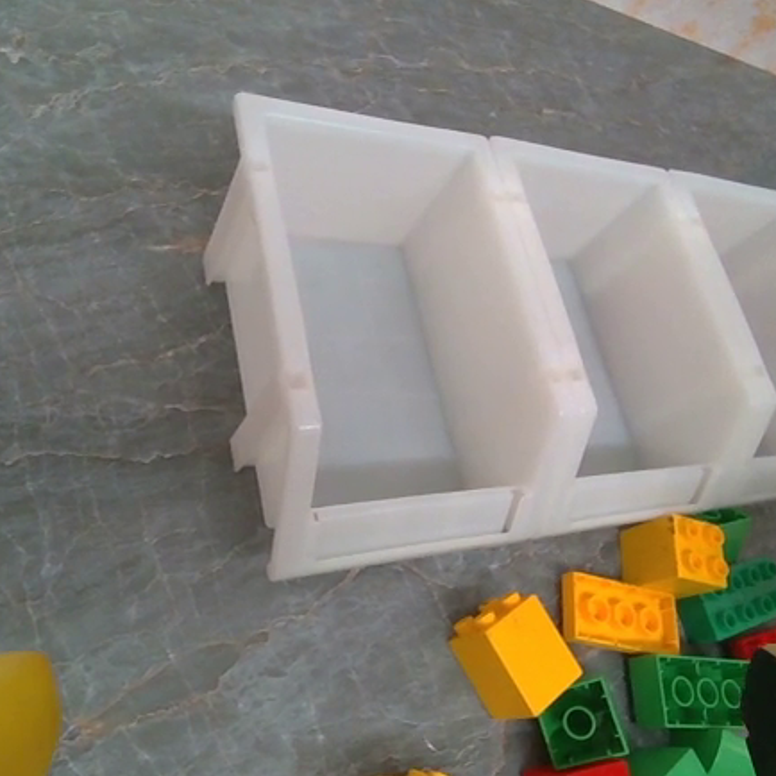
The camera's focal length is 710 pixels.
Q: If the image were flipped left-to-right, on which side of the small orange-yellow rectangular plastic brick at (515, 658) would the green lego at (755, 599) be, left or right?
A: Left
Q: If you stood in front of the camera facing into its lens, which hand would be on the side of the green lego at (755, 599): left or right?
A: Left
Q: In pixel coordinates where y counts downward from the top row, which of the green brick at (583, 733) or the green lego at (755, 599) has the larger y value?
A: The green brick
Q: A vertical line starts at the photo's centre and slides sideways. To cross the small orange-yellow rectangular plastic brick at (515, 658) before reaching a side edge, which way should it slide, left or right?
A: Right
